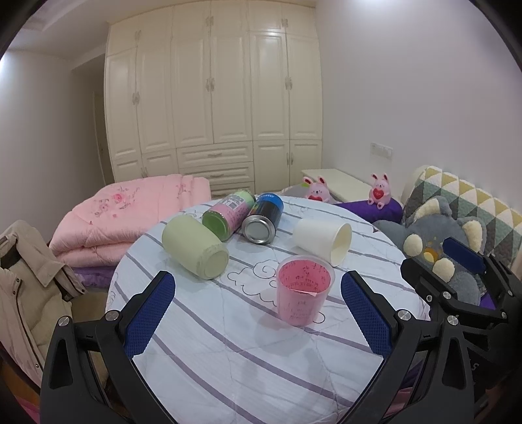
Give me the width of the blue-and-black can at pixel x=260, y=224, please. (Unit: inches) No need to be exact.
Answer:
Approximately 2 in
Pick the nearer of the pink cup at pixel x=305, y=279 and the blue-and-black can at pixel x=260, y=224.
Answer:
The pink cup
the grey plush toy at pixel x=424, y=231 or the white cup at pixel x=327, y=239 nearer to camera
Answer:
The white cup
